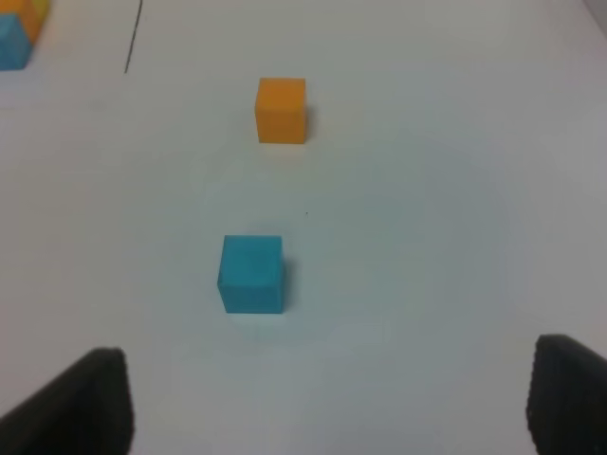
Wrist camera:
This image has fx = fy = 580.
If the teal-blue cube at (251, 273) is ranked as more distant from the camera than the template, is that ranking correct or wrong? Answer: wrong
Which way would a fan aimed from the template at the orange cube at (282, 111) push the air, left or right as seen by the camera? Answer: right
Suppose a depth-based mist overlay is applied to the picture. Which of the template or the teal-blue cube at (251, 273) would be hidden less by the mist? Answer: the teal-blue cube
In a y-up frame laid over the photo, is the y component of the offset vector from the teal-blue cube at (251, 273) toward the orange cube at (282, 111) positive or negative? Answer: positive
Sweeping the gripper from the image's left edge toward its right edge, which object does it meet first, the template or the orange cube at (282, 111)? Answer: the template
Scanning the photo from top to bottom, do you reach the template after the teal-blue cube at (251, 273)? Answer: no
